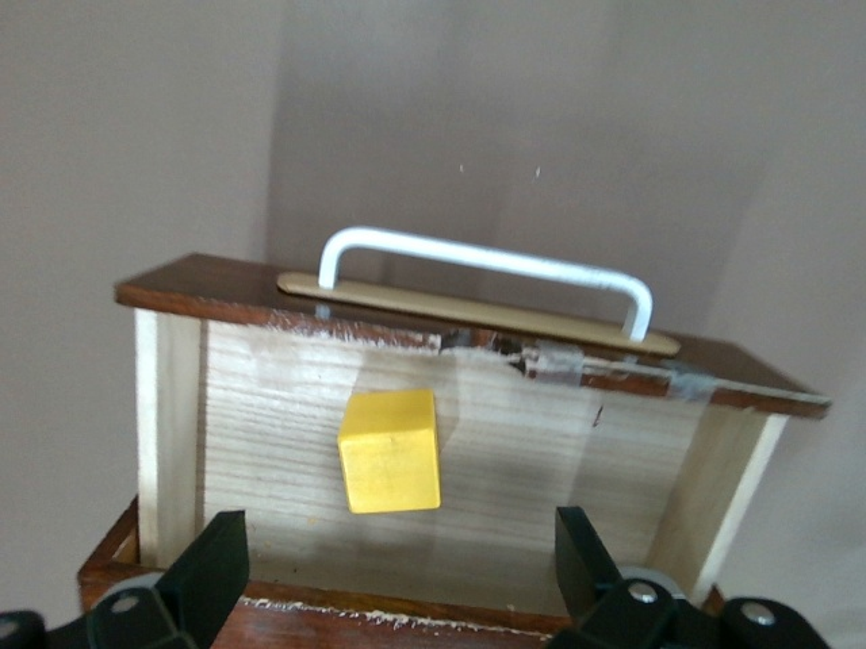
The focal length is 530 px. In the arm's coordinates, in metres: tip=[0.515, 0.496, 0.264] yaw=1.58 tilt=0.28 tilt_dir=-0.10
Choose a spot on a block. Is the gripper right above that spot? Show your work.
Block: pixel (390, 450)
Going straight down, the gripper lands at: (428, 274)
Offset right in the image ≈ -0.014 m
Offset up in the image ≈ -0.041 m
Image right, in the arm's axes = (cos(yaw), sin(yaw)) = (cos(1.58), sin(1.58)) = (-0.009, 1.000)
Image up, in the arm's axes = (-sin(yaw), cos(yaw)) = (-1.000, -0.009)
Move = offset right × image right + offset up × image up = -0.014 × (-0.009, 1.000) + (-0.041) × (-1.000, -0.009) = (0.041, -0.014) m
New position = tip + move = (0.515, 0.496) + (0.041, -0.014) = (0.556, 0.482) m
Length of the move = √(0.041² + (-0.014)²) = 0.043 m
Lined up (within 0.02 m)? 0.043 ≥ 0.02, so no
